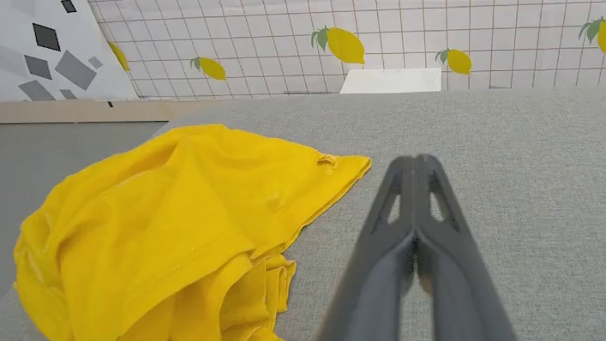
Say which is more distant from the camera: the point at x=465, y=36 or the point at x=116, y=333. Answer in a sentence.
Looking at the point at x=465, y=36 and the point at x=116, y=333, the one further back is the point at x=465, y=36.

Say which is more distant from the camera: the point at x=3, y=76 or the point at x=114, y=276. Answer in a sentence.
Looking at the point at x=3, y=76 and the point at x=114, y=276, the one further back is the point at x=3, y=76.

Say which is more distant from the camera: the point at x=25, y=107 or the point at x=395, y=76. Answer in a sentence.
Looking at the point at x=25, y=107 and the point at x=395, y=76, the one further back is the point at x=25, y=107.

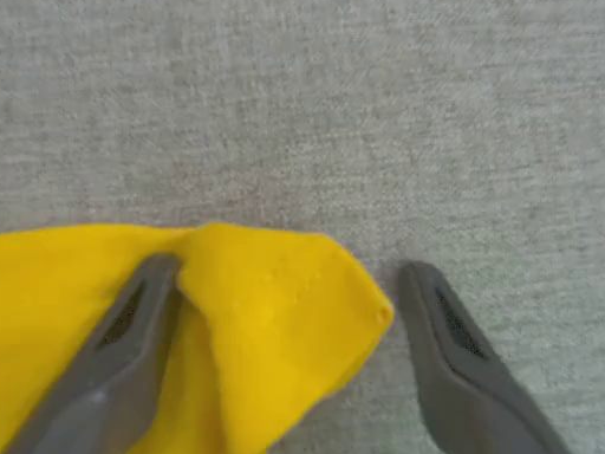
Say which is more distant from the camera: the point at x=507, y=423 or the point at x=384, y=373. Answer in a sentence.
Looking at the point at x=507, y=423 and the point at x=384, y=373, the one further back is the point at x=384, y=373.

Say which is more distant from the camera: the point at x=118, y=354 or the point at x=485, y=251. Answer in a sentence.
Looking at the point at x=118, y=354 and the point at x=485, y=251, the one further back is the point at x=485, y=251.

